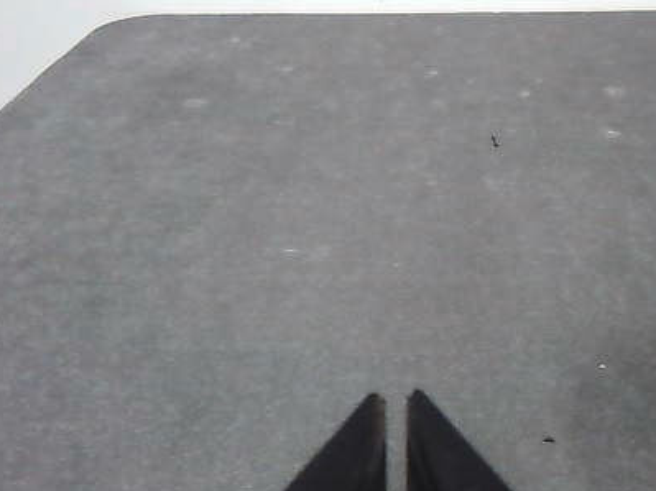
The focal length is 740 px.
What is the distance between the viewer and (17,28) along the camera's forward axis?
0.731 metres

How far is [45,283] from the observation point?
14.40 inches

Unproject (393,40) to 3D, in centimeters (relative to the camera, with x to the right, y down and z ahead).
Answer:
(5.6, -17.7, 63.6)

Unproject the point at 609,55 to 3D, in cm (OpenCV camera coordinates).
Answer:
(22.5, -15.3, 58.0)

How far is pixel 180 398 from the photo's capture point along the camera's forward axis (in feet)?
0.968

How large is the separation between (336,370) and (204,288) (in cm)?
8.5

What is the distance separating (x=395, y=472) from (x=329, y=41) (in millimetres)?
460

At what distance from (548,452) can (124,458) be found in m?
0.149

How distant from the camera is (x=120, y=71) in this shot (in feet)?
1.979

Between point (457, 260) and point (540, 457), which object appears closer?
point (540, 457)

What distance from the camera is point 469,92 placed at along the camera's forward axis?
1.739ft

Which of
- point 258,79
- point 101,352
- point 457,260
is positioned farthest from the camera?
point 258,79

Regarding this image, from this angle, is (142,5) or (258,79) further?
(142,5)

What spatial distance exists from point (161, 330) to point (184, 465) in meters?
0.078

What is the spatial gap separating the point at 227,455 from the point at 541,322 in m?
0.141

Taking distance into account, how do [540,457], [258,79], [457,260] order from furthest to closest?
[258,79], [457,260], [540,457]

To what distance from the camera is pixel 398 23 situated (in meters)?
0.670

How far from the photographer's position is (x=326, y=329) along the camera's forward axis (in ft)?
1.056

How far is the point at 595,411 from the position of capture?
0.892ft

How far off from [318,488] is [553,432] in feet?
0.642

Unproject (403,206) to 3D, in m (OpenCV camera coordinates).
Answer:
(0.041, -0.022, 0.404)

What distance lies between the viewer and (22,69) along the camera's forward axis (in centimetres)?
75.2

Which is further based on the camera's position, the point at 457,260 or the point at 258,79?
the point at 258,79
